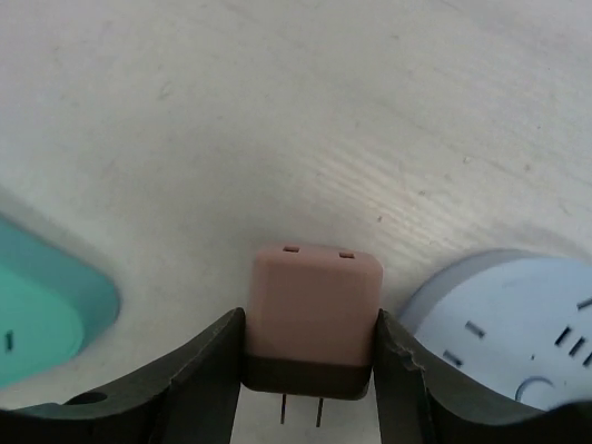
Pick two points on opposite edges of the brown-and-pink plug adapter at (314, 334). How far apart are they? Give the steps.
Physical span ≈ 3.8 cm
Opposite edges: (246, 326), (371, 342)
Span in pixels = √((371 − 246)² + (342 − 326)²) = 126 px
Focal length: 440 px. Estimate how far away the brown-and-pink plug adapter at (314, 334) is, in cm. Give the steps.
Depth = focal length × physical span / span in pixels = 440 × 3.8 / 126 = 13.3 cm
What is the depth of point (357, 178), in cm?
16.9
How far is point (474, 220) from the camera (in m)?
0.17
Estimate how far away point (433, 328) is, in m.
0.15
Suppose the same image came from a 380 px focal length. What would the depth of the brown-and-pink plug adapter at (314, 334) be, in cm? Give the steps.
Depth = focal length × physical span / span in pixels = 380 × 3.8 / 126 = 11.5 cm
